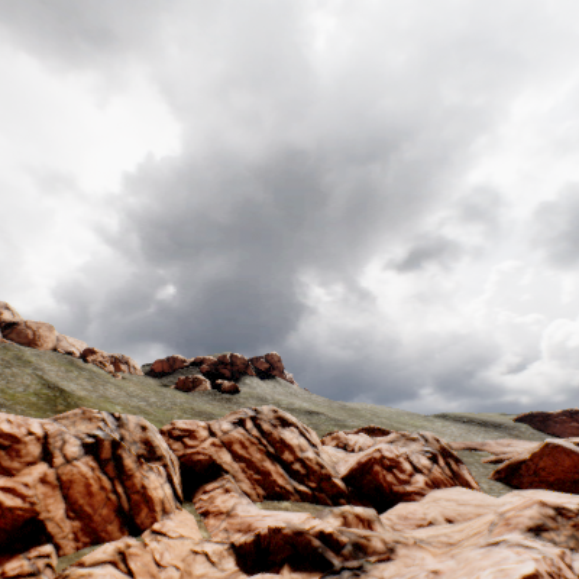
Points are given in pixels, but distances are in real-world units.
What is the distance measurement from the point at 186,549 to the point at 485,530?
49.8 feet

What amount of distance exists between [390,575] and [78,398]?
151ft

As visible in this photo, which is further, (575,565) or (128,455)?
(128,455)

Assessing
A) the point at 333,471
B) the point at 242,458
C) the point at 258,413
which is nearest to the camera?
the point at 242,458

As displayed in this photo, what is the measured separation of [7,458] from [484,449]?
64.1 m

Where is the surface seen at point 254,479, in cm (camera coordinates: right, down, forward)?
(-294, 1539, 3569)

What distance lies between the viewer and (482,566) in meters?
17.6

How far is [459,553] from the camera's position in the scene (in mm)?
20918

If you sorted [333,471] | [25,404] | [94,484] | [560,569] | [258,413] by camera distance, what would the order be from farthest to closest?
[25,404] → [258,413] → [333,471] → [94,484] → [560,569]

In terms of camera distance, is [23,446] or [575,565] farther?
[23,446]

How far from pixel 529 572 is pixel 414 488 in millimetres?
23987

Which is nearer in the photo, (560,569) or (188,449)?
(560,569)

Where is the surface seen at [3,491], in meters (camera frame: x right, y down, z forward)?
(-14.28, 10.18, 21.43)

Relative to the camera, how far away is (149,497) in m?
27.2

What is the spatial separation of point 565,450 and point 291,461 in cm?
2986

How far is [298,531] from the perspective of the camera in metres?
23.5

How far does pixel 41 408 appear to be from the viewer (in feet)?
161

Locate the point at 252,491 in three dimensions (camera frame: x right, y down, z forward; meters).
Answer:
(-2.98, 15.88, 34.68)

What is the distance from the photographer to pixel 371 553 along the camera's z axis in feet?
75.1

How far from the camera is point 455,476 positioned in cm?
4248

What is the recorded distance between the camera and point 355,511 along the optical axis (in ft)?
94.4

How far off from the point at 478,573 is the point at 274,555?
396 inches

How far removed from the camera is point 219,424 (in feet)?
132
